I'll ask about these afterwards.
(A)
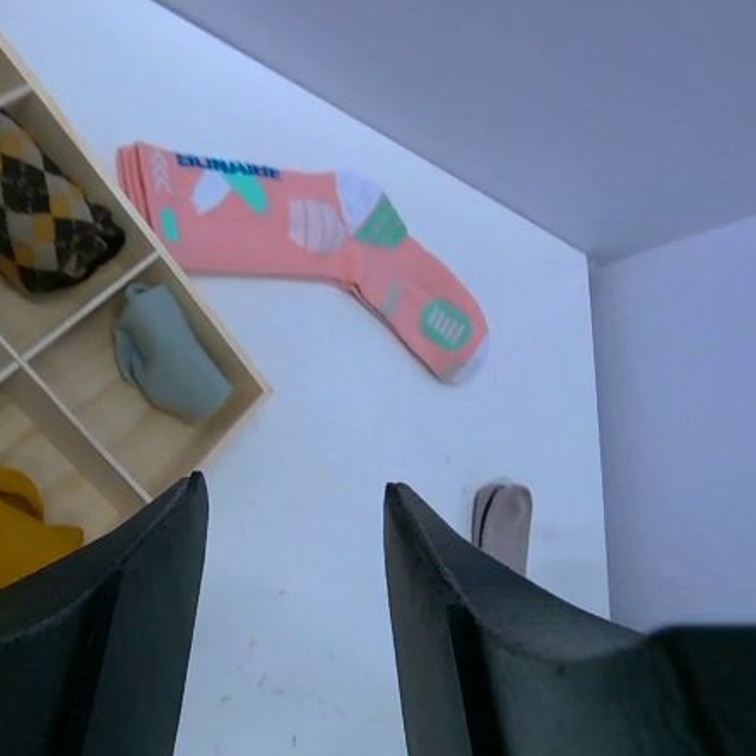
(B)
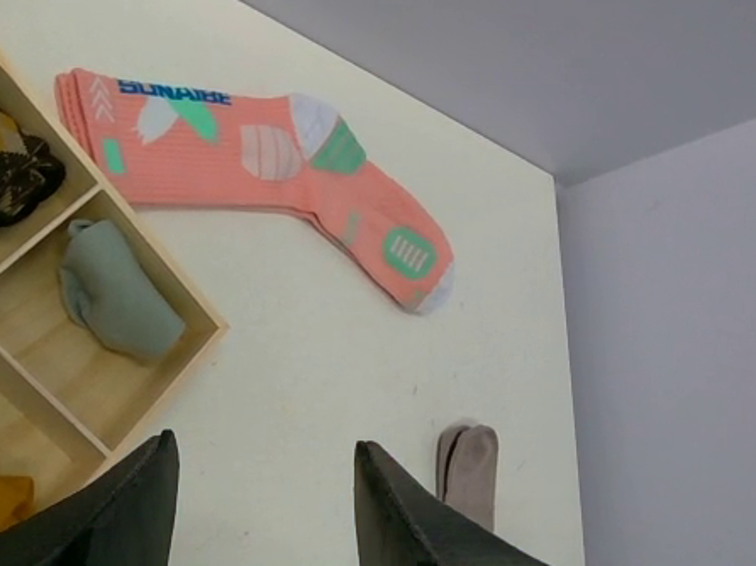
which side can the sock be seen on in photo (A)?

left

